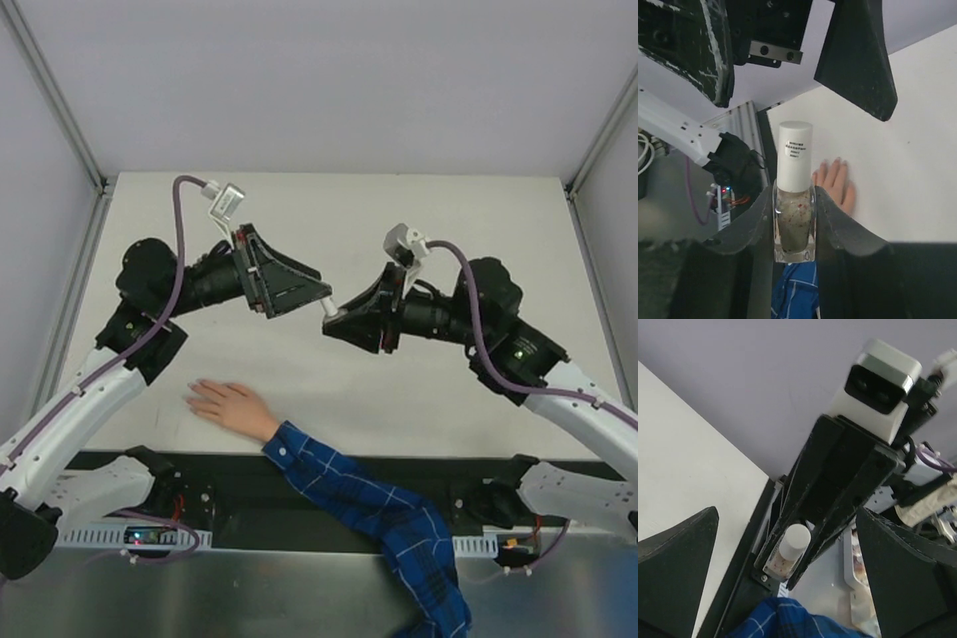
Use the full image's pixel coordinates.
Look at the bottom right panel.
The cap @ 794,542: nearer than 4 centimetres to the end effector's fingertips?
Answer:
Yes.
